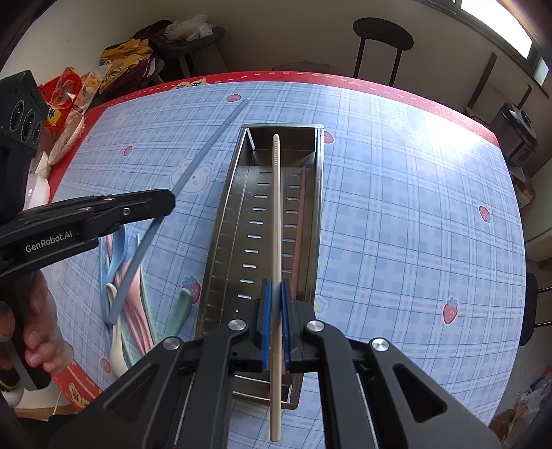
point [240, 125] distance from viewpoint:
11.4 inches.
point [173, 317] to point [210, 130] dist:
10.6 inches.
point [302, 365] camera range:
2.6 inches.
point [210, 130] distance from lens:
11.6 inches.
